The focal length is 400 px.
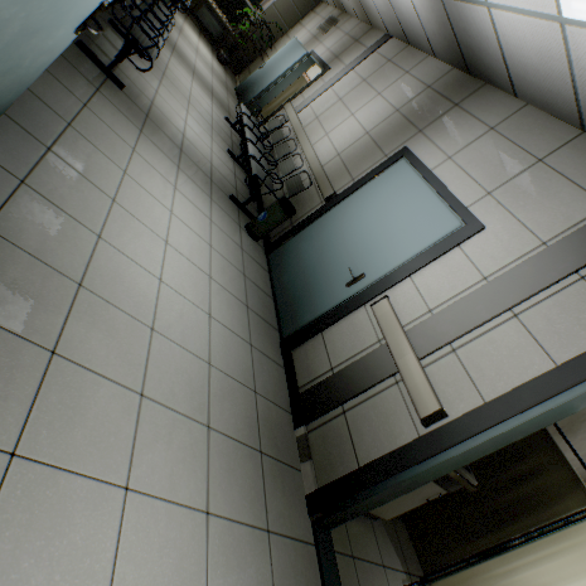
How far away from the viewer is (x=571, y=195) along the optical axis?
3.00m

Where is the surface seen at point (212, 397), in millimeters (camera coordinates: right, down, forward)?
(-527, 688, 2727)

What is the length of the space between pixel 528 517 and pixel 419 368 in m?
1.65

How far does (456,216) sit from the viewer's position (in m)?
3.61

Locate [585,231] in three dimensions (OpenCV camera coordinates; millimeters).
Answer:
(2084, -443, 2744)

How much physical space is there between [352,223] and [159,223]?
209cm

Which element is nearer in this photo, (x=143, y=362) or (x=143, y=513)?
(x=143, y=513)

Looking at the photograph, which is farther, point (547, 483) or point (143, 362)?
point (547, 483)

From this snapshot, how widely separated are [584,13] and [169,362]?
3430mm

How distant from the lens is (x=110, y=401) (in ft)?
6.74

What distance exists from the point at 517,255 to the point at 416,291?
83 centimetres

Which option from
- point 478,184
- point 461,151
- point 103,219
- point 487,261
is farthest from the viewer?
point 461,151

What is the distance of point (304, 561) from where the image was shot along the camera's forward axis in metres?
2.57

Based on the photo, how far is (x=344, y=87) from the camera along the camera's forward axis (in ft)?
22.6

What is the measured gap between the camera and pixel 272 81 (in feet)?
30.8

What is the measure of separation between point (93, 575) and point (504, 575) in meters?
3.26

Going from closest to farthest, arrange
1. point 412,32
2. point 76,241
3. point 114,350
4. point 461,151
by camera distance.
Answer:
1. point 114,350
2. point 76,241
3. point 461,151
4. point 412,32

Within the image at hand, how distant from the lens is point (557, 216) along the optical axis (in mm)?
2974

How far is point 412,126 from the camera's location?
4898 millimetres

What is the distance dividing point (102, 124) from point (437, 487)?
421 centimetres

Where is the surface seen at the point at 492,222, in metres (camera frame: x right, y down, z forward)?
(1.70, -0.61, 3.33)

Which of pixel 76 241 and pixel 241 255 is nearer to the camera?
pixel 76 241

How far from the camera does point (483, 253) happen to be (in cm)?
321
